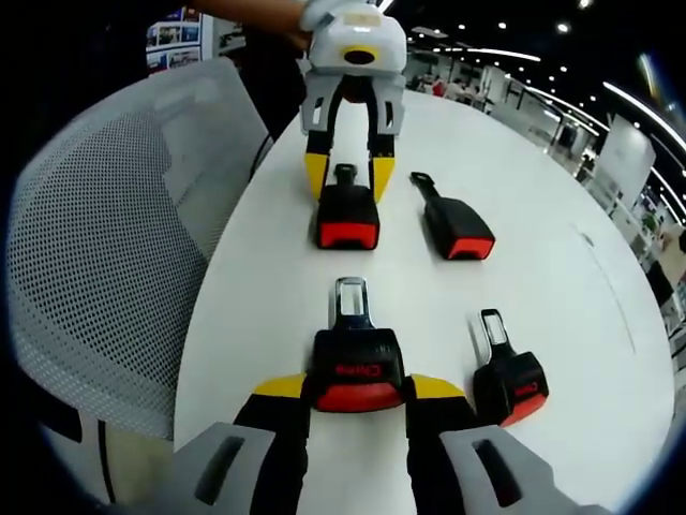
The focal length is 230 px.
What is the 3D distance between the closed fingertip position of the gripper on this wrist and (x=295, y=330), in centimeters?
4.9

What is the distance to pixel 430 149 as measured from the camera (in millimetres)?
379

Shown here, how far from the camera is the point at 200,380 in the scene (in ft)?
0.372

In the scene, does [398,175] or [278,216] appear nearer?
[278,216]

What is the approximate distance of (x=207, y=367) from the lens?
120 mm

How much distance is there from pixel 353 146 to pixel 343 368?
351 mm

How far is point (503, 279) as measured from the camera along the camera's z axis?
0.619ft

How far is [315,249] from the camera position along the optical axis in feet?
0.634

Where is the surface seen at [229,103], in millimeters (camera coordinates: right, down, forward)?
(-189, -255, 252)

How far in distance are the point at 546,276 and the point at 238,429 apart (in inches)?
12.22

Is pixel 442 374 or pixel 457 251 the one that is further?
pixel 457 251

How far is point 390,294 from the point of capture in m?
0.170

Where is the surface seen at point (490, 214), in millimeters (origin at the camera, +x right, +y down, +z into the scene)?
(188, -70, 259)

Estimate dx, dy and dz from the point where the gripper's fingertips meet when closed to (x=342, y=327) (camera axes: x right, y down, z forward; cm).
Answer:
(-0.9, -2.5, 0.8)

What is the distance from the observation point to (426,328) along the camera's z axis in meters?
0.153

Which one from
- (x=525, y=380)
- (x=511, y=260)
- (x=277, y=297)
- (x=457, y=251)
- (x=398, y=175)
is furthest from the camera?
(x=398, y=175)

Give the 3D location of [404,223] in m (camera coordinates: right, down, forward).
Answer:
(0.055, -0.043, 0.224)

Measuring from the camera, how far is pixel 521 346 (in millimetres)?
144

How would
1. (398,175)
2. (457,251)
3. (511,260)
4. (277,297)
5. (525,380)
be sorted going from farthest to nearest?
(398,175), (511,260), (457,251), (277,297), (525,380)

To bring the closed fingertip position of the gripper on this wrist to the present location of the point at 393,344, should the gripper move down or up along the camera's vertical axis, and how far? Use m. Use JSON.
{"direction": "up", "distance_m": 0.019}

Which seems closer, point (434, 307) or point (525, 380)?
point (525, 380)

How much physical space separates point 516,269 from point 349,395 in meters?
0.213

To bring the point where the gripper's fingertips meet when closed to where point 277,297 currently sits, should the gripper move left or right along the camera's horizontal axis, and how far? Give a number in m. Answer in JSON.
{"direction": "left", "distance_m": 0.058}

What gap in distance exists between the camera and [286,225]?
209 millimetres

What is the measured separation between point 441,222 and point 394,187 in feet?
0.324

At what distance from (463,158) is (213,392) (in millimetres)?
512

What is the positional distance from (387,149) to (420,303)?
142 mm
